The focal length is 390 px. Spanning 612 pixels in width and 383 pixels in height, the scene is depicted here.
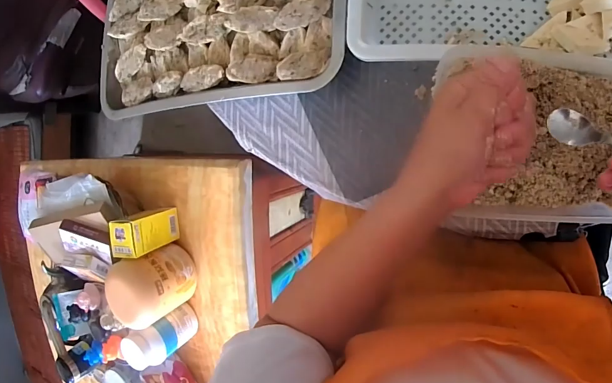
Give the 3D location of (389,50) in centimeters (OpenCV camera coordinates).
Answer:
(7.2, -13.4, 34.1)

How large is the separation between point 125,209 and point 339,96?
0.427 meters

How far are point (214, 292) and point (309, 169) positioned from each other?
35.2 cm

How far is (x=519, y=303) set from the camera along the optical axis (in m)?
0.262

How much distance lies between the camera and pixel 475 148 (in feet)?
0.731

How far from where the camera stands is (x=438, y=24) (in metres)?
0.352

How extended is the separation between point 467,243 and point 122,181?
64.1 centimetres

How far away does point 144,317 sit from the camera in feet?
1.781

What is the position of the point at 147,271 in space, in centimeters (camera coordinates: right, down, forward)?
(-25.1, 11.2, 54.8)

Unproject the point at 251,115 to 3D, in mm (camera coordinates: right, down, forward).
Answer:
(-66, -86, 436)

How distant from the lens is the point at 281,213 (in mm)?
869

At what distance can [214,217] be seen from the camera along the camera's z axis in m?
0.635

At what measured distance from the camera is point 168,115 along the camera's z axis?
1396mm

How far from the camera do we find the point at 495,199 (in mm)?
312

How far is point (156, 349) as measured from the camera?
0.562 meters
